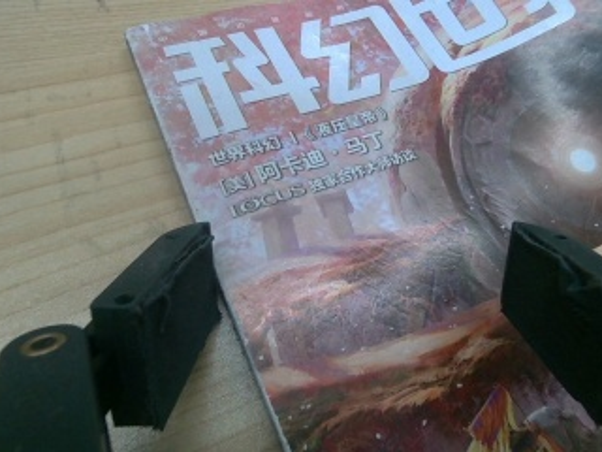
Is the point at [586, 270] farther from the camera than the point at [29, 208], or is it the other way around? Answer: The point at [29, 208].
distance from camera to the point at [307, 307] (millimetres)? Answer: 92 mm.
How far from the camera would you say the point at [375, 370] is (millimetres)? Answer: 88 mm.
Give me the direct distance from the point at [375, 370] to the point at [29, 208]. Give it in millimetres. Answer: 102 mm.
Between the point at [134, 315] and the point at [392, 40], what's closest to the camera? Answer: The point at [134, 315].
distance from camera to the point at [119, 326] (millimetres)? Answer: 65 mm.
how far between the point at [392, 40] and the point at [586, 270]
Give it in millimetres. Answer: 110 mm.
